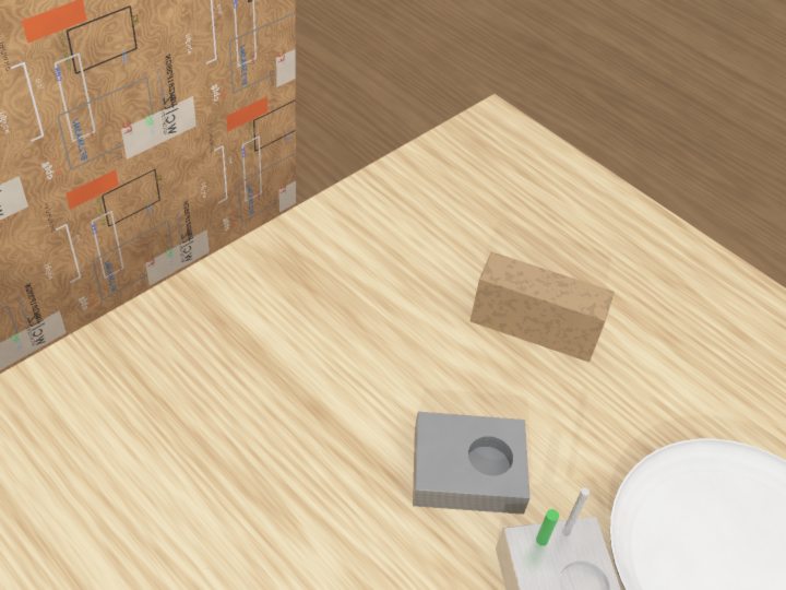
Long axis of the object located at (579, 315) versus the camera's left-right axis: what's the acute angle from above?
21°

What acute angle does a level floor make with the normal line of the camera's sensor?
49°

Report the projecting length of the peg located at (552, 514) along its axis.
2.8 centimetres

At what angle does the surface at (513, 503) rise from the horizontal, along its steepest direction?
90°

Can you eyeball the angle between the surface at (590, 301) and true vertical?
90°

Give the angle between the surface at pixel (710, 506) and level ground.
0°

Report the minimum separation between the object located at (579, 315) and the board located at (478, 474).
7.2 centimetres

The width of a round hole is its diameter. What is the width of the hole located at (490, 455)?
2.6 centimetres

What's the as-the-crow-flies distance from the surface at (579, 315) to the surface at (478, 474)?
12.4 centimetres

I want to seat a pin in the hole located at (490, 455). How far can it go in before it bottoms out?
1.1 centimetres

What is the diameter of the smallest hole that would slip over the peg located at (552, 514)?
0.7 centimetres

